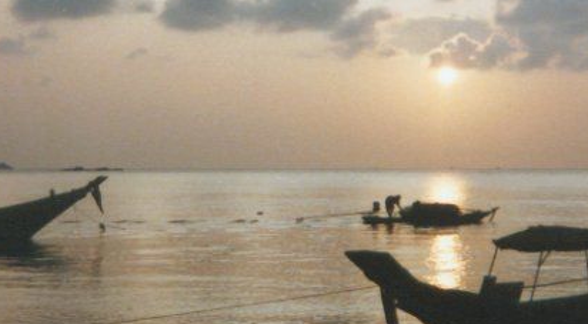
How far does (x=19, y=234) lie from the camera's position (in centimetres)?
4913

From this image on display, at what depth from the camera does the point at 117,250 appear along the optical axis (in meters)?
50.4

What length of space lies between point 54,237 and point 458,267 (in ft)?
101

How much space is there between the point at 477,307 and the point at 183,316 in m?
12.5

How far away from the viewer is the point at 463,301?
14616mm

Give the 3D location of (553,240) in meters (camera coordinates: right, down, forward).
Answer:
(4.96, 1.51, 16.95)

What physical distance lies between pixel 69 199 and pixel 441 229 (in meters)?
29.9

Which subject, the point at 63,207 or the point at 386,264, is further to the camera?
the point at 63,207

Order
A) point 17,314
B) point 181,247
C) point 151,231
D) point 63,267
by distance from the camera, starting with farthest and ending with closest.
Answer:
1. point 151,231
2. point 181,247
3. point 63,267
4. point 17,314

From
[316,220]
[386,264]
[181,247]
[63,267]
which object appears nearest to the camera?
[386,264]

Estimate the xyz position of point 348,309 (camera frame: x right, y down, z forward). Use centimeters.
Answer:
(166, 445, 2682)

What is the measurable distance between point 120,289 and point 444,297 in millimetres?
20215

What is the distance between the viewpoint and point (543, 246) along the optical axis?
1704 centimetres

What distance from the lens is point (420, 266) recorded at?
136 feet

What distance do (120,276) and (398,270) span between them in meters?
25.0

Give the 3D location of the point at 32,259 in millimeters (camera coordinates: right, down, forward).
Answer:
(-13007, 4855, 44781)

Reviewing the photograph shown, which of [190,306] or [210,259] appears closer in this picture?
[190,306]

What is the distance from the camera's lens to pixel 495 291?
15.2 m

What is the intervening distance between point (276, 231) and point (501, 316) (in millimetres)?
50690

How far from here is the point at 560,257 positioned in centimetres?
4488

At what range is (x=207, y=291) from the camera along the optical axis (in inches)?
1225

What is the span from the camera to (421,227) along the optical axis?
70252 millimetres

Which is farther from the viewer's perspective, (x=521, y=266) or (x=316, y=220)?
(x=316, y=220)
